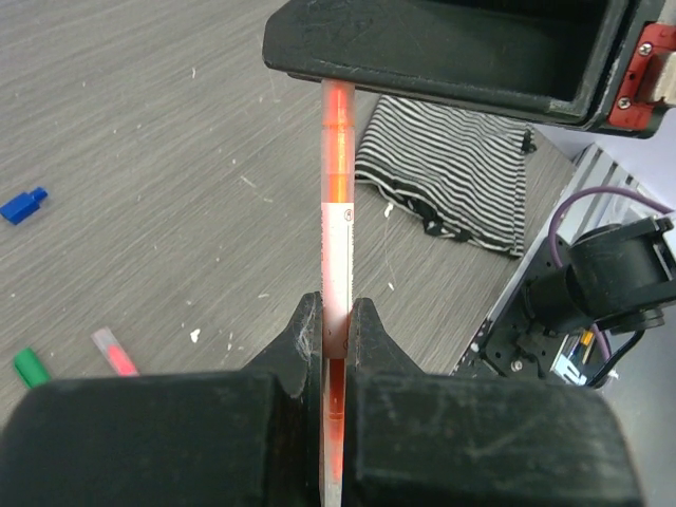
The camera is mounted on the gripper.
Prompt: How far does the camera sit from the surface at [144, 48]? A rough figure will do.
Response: about 42 cm

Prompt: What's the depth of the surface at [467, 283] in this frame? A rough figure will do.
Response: about 44 cm

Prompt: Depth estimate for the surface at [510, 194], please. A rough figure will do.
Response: about 50 cm

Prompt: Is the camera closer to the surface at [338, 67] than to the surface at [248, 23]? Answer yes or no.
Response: yes

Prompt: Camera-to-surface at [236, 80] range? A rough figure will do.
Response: about 44 cm

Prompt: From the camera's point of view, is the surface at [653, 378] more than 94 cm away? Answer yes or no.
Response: no

